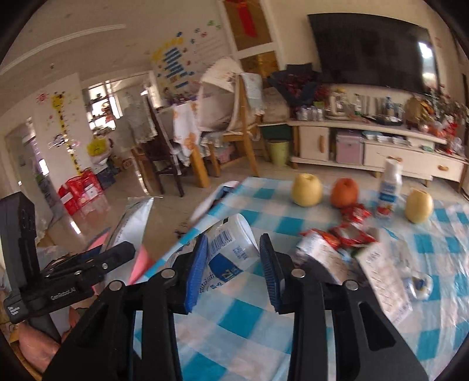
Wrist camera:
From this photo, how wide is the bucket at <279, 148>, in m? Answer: Around 0.18m.
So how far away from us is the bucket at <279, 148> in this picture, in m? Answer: Around 1.58m.
